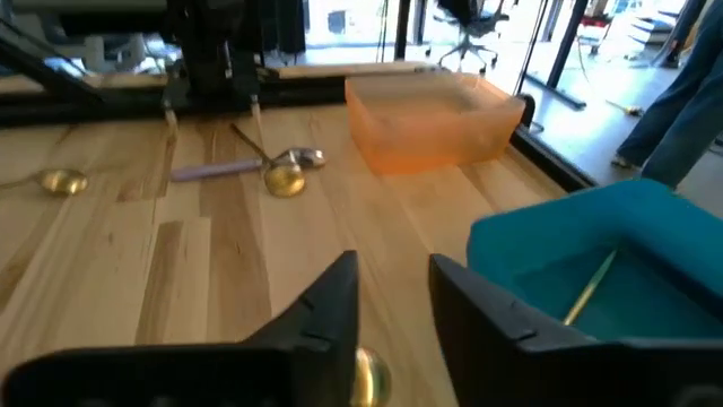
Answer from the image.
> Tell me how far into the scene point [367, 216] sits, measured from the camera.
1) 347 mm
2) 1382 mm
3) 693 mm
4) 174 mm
1)
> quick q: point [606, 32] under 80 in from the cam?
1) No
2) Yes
1)
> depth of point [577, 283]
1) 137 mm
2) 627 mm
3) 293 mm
3)
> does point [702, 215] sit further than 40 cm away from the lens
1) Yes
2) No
2)
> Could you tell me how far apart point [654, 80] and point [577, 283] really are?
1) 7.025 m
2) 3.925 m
2)
